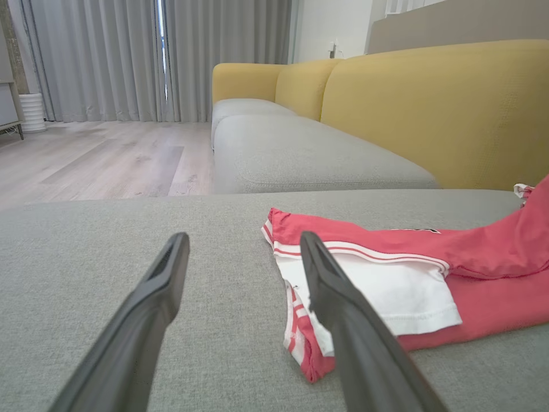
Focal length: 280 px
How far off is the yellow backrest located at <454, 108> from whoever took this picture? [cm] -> 78.9
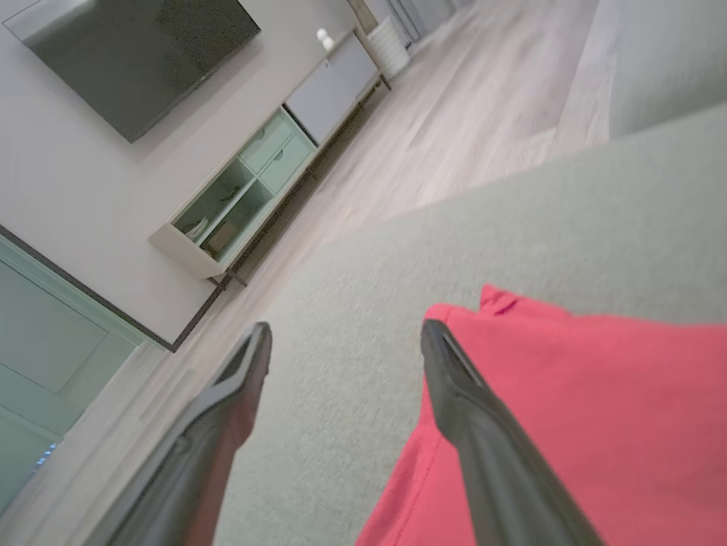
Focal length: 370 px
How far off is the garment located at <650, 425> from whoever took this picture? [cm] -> 11.2
